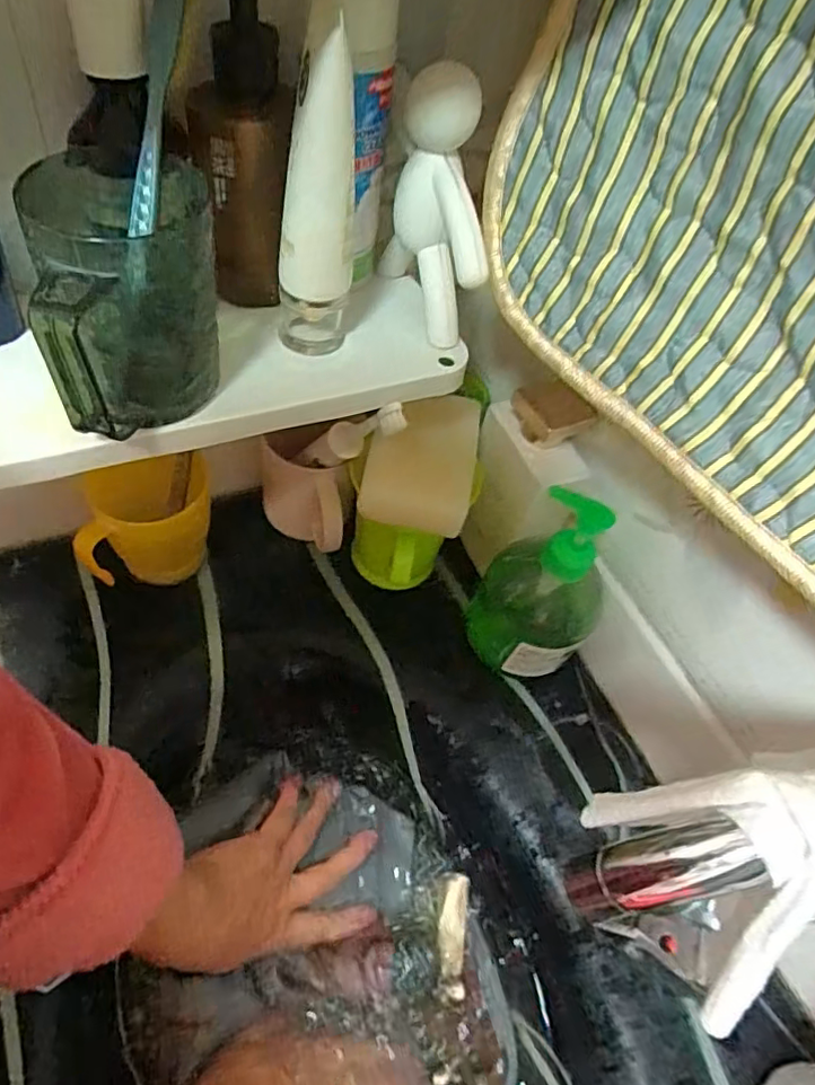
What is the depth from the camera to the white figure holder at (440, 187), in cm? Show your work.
Opposite edges: (436, 61), (436, 348)
Physical size across the view ≈ 15.3 cm
Size in pixels = 348 - 61 = 287 px
Focal length ≈ 650 px
Distance from the camera = focal length * physical size / size in pixels = 650 * 15.3 / 287 = 34.7 cm
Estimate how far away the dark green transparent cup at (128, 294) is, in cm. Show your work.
Opposite edges: (81, 150), (117, 441)
Physical size across the view ≈ 13.6 cm
Size in pixels = sqrt((117 - 81)^2 + (441 - 150)^2) = 293 px
Distance from the camera = focal length * physical size / size in pixels = 650 * 13.6 / 293 = 30.2 cm
